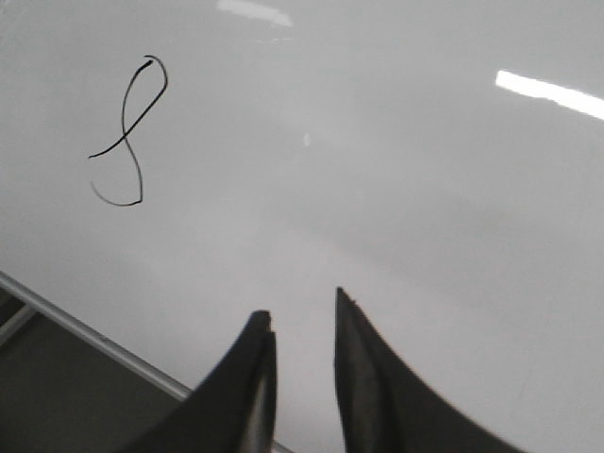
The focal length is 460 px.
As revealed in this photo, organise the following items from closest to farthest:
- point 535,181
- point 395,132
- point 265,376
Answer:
point 265,376, point 535,181, point 395,132

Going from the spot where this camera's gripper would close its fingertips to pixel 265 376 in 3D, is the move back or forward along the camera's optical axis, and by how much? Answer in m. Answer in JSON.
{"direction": "back", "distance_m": 0.029}

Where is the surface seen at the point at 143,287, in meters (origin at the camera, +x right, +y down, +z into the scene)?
(-0.149, 0.069, 0.448)

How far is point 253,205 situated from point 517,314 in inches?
8.13

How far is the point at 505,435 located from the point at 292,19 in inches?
12.88

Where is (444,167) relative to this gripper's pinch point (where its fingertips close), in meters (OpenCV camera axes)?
(0.093, -0.064, 0.190)

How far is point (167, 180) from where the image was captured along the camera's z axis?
409 mm

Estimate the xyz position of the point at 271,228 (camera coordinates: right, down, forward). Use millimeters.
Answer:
(-22, 11, 373)

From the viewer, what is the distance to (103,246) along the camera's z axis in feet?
1.51

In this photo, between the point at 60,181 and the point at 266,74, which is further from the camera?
the point at 60,181

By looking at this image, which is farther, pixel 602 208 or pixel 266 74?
pixel 266 74

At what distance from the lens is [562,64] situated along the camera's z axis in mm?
267

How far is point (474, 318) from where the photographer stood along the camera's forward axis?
31.8 cm

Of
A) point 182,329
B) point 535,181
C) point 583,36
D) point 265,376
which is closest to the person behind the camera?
point 265,376

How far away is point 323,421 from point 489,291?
0.18 meters

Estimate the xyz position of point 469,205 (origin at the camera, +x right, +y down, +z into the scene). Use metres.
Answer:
(0.111, -0.007, 0.305)

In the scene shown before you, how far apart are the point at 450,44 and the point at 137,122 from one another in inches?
10.45

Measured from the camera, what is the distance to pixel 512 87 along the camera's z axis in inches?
11.05

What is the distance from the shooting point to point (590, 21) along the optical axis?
0.26 metres

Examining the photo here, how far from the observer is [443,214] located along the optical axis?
0.31 m

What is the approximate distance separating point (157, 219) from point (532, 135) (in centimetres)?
30.9

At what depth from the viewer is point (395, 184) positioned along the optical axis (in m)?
0.32

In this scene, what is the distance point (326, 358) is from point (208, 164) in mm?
186

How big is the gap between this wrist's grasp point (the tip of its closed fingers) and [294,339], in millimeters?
278

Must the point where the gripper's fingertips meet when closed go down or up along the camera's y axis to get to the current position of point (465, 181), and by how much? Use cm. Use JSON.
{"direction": "up", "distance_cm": 5.4}

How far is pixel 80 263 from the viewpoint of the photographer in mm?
478

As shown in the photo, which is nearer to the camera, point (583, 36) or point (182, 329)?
point (583, 36)
